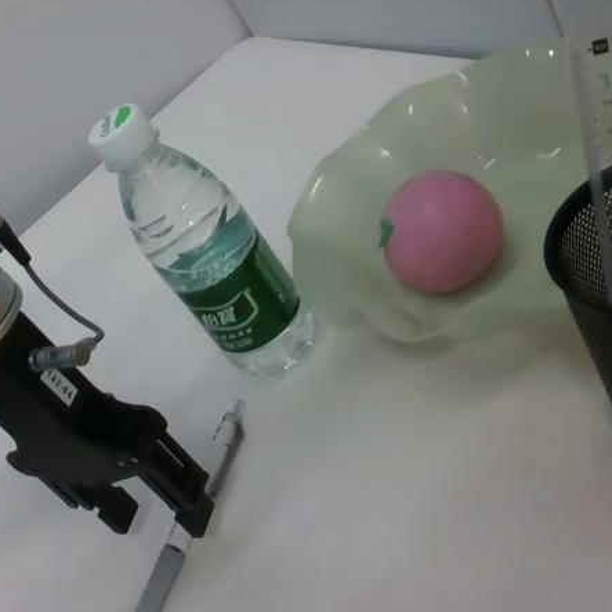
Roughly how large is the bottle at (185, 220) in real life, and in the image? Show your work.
Physical span ~ 17.9 cm
Opposite edges: (108, 113), (292, 367)
Apparent span = sqrt((292 - 108)**2 + (367 - 113)**2) = 314 px
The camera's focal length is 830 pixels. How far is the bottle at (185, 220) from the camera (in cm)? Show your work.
Distance = focal length * physical span / apparent span = 830 * 17.9 / 314 = 47.3 cm
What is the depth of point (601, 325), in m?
0.281
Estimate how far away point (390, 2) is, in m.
0.653
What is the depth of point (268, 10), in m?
0.818
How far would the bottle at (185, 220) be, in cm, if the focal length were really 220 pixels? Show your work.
Distance = focal length * physical span / apparent span = 220 * 17.9 / 314 = 12.5 cm
